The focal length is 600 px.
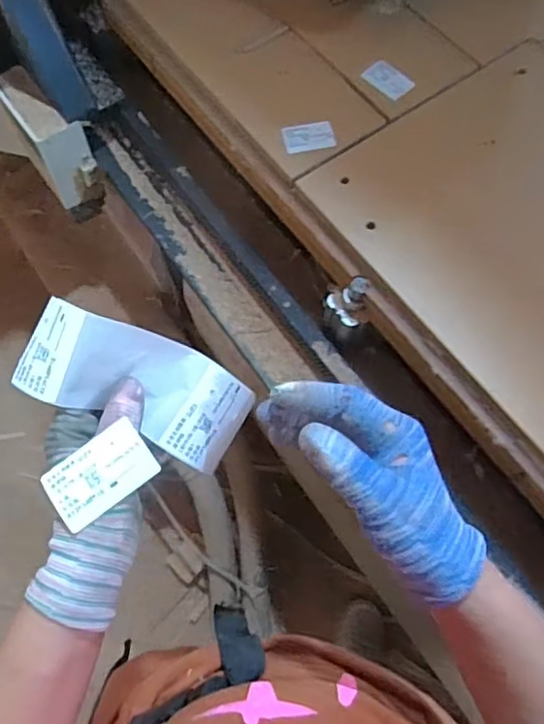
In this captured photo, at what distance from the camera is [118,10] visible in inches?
32.65

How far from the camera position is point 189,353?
379 mm

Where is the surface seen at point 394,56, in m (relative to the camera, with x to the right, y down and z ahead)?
(0.157, -0.393, 0.762)

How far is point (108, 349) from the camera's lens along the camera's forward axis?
36.7 cm

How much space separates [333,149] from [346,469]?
0.501m

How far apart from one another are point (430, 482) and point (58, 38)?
80.8cm

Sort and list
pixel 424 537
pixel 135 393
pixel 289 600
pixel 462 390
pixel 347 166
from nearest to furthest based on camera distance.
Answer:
pixel 424 537 < pixel 135 393 < pixel 462 390 < pixel 347 166 < pixel 289 600

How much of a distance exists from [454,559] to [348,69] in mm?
635

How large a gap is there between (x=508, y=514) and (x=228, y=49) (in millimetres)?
678

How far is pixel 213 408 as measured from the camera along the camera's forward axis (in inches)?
15.06

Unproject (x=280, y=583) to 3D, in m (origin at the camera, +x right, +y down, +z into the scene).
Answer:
(0.016, 0.470, 1.323)

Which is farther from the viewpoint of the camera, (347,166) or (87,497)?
(347,166)

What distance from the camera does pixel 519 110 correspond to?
71.9cm

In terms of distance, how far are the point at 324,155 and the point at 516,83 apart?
255 mm

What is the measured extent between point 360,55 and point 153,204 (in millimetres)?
353

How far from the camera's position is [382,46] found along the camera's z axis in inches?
29.96

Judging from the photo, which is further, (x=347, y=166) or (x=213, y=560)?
(x=213, y=560)

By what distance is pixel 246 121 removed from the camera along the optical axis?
726 millimetres

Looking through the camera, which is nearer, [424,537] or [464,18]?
[424,537]

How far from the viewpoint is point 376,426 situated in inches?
13.50

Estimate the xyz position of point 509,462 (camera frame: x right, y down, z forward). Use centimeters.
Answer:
(23.5, 9.9, 62.3)

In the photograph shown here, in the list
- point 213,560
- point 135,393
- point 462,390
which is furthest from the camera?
point 213,560

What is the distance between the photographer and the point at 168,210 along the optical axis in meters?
0.878
